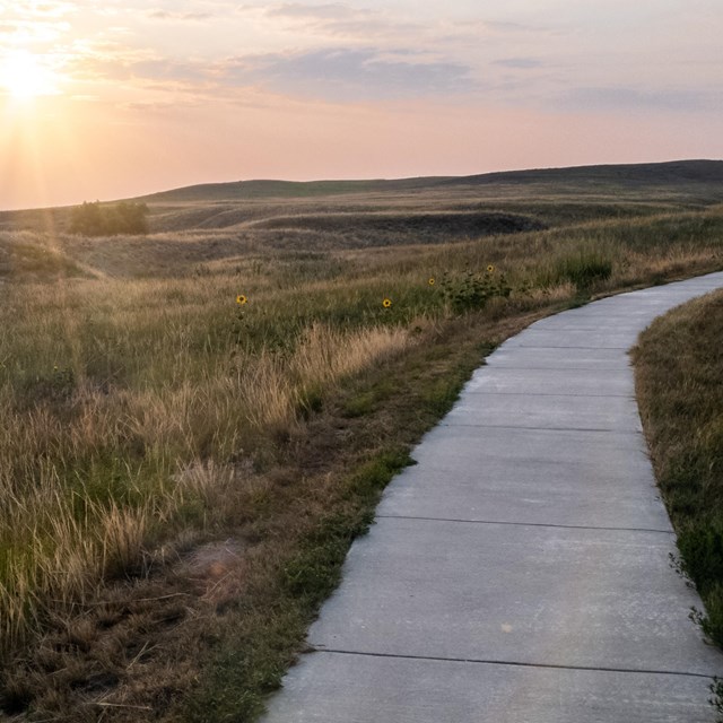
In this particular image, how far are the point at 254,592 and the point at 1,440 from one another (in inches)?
157

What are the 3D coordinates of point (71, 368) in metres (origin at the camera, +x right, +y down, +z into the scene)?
(-3.51, 0.09, 10.73)

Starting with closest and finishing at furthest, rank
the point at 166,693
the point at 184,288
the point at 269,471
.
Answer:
the point at 166,693 < the point at 269,471 < the point at 184,288

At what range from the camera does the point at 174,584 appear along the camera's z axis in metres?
4.45

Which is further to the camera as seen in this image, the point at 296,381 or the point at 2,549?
the point at 296,381

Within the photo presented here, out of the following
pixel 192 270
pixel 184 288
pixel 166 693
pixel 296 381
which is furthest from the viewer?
pixel 192 270

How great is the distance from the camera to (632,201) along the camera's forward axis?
234 ft

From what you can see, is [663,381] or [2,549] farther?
[663,381]

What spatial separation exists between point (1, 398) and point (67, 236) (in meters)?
34.7

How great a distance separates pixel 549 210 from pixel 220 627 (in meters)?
60.8

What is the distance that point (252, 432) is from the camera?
7.32 metres

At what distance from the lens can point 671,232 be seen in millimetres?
25453

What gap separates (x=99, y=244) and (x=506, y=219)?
27.5 m

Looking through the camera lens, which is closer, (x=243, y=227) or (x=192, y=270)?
(x=192, y=270)

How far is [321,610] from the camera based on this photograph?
4.02m

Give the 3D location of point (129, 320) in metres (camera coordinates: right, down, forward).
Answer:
(-4.06, -0.72, 15.49)

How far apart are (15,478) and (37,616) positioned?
245 centimetres

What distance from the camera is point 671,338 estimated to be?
32.3ft

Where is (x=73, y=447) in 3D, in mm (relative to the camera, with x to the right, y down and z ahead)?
(-2331, 701, 7180)

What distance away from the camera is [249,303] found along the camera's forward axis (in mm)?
16531

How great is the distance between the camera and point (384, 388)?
27.2 ft

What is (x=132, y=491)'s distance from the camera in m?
5.76

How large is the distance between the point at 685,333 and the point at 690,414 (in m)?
3.23
